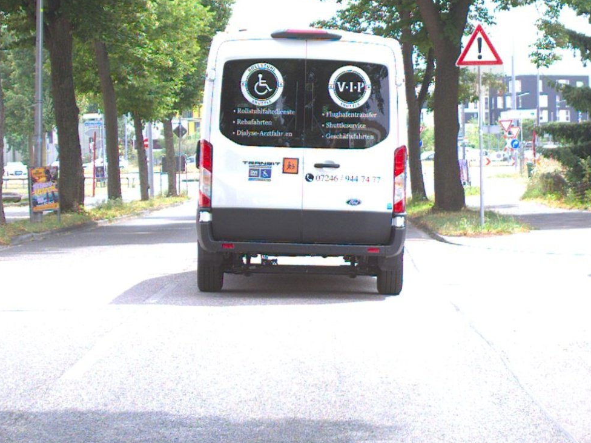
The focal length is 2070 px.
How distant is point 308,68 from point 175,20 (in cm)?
4073

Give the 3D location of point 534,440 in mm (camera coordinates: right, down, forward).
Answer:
(1211, 1105, 10541)

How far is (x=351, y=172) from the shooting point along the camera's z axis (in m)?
18.8

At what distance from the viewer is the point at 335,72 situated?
18825mm

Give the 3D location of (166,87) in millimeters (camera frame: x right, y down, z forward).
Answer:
(-4174, -4319, 67308)

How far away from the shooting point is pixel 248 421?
1114cm

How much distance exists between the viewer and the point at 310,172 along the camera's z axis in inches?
740

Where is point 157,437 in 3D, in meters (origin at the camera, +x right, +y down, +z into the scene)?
(-0.70, 1.09, 10.61)

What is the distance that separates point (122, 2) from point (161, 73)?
1028 centimetres

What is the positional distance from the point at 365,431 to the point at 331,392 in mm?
1527

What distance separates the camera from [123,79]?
57.9 m

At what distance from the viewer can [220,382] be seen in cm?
1281

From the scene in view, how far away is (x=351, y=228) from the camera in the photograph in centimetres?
1873

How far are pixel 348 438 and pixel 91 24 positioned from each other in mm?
37959

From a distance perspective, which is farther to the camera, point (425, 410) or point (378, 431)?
point (425, 410)

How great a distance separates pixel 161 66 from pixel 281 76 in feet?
131

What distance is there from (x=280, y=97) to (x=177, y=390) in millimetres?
6773

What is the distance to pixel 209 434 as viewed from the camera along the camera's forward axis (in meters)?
10.6

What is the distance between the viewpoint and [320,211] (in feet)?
61.5
